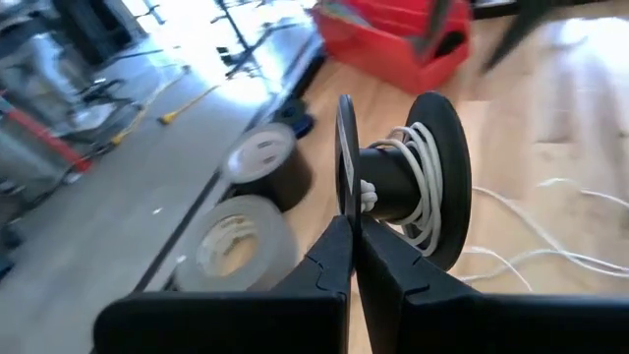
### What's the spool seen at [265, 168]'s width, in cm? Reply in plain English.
A gripper closing on the spool seen at [265, 168] needs an opening of about 9.9 cm.

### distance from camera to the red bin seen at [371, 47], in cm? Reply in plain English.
The red bin seen at [371, 47] is at a depth of 51.4 cm.

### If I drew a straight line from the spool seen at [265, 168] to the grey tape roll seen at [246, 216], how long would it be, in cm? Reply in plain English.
Straight-line distance, the spool seen at [265, 168] to the grey tape roll seen at [246, 216]: 6.6 cm.

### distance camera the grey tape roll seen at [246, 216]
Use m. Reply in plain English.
Looking through the camera, the grey tape roll seen at [246, 216] is about 0.394 m away.

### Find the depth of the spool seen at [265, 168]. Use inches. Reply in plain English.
From the viewpoint of this photo, the spool seen at [265, 168] is 16.1 in away.

